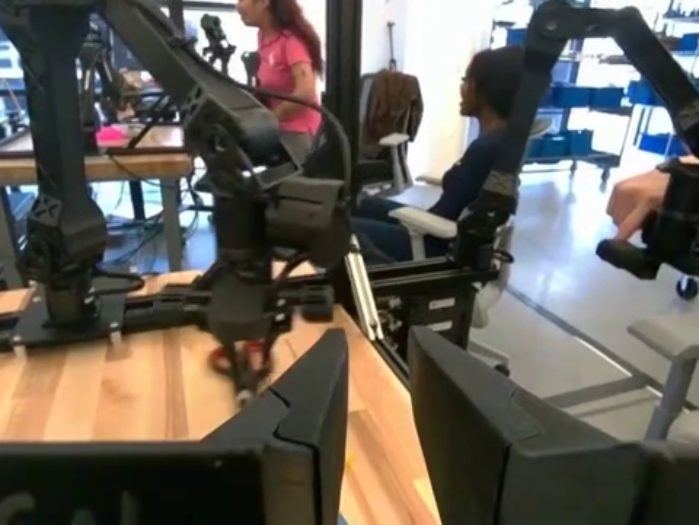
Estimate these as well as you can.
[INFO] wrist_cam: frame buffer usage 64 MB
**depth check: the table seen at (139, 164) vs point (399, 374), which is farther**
The table seen at (139, 164)

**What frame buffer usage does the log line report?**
64 MB

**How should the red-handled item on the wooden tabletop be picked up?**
Gently, by its red part.

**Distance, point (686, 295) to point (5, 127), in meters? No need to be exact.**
~4.5 m

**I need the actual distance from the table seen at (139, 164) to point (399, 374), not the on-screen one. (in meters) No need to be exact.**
~1.5 m

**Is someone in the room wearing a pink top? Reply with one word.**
Yes

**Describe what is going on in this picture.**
Black robot arms are set up around a light wooden tabletop, with a dark gripper's jaws in the foreground. Behind them, one person in a pink top is standing and another in dark clothing is sitting in an office chair. Shelves with blue bins stand in the background.

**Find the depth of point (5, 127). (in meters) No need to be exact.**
~3.1 m

